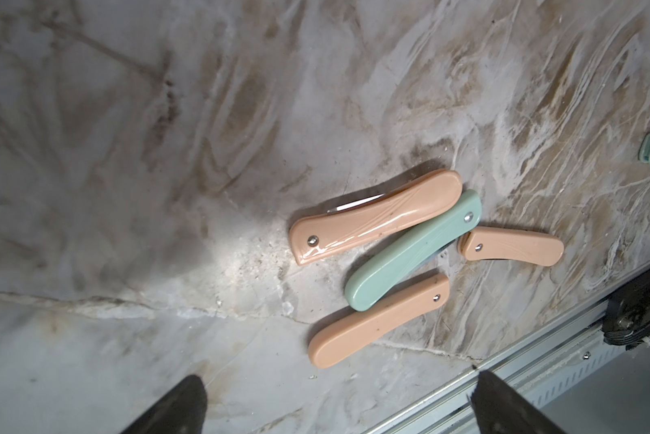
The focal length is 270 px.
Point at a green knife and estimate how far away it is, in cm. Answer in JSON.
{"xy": [432, 234], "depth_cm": 15.9}
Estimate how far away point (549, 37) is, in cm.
15.0
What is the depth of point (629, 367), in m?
0.38
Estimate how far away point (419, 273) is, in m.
0.18
